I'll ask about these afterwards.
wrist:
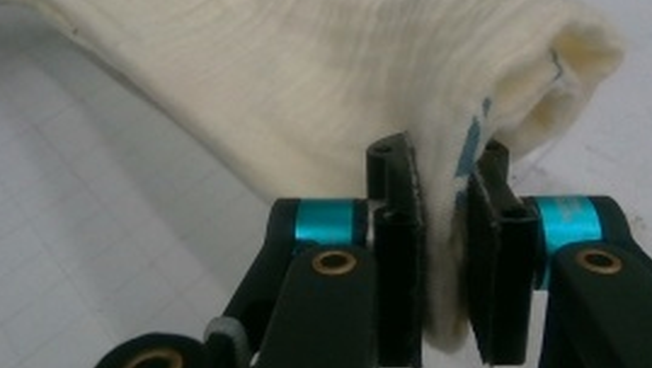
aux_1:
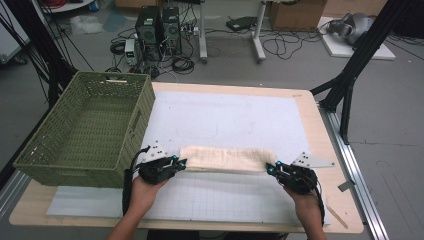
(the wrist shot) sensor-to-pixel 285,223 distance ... 8.2 centimetres
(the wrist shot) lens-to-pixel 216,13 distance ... 22.1 centimetres
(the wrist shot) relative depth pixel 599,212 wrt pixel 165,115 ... -17.3 centimetres
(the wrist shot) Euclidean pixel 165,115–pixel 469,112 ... 18.8 centimetres
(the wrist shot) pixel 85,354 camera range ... 17.6 centimetres
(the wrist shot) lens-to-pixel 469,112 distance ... 9.2 centimetres
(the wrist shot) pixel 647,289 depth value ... 5.9 centimetres
